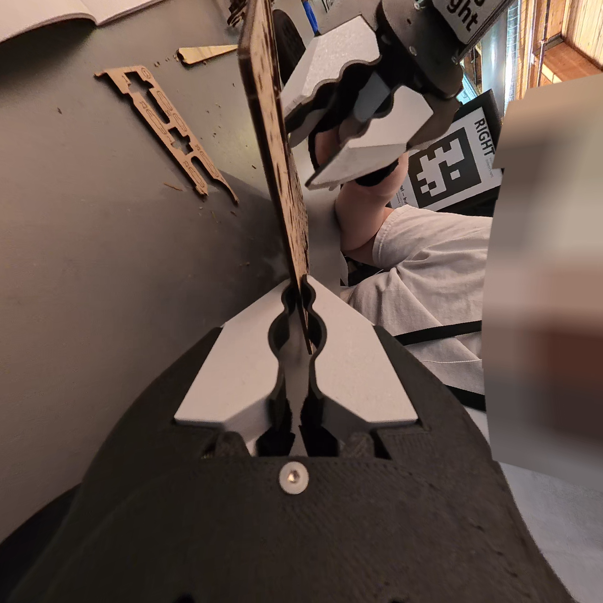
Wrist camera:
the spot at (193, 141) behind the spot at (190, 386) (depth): 8 centimetres.
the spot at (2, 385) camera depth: 7 centimetres.
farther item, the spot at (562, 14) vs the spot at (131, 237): The spot at (562, 14).
